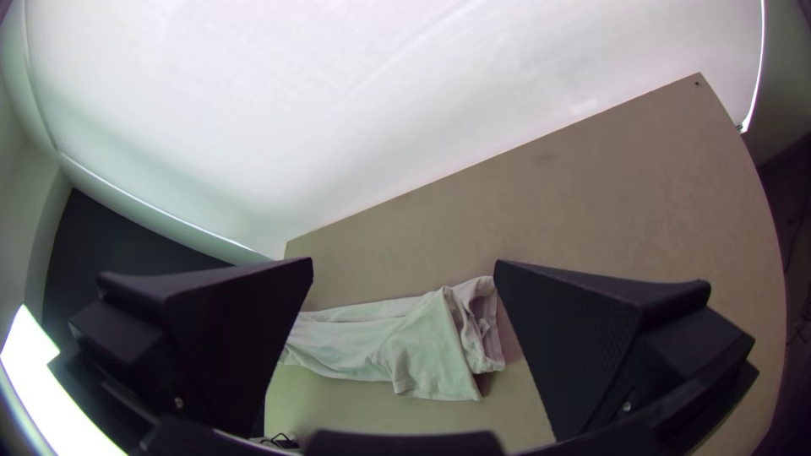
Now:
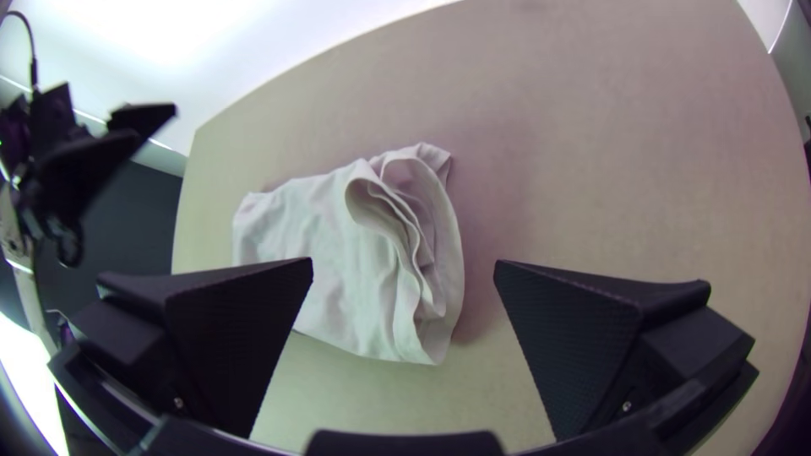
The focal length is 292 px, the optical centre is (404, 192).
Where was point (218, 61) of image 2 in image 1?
[311, 194]
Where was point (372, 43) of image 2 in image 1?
[437, 192]
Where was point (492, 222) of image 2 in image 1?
hidden
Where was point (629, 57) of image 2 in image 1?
[608, 191]
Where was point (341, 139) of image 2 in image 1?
[424, 267]
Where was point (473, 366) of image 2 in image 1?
[514, 403]
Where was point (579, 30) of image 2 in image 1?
[574, 176]
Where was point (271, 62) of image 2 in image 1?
[357, 197]
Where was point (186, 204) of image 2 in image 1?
hidden
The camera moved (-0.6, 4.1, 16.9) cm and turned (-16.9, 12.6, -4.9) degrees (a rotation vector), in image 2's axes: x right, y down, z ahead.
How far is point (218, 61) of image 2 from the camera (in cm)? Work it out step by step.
Same point in image 1: (311, 194)
Lens distortion: too large to triangulate
Estimated depth ≈ 44.4 cm
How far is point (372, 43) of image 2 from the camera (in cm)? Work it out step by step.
Same point in image 1: (437, 192)
Lens distortion: too large to triangulate
Estimated depth ≈ 34.9 cm
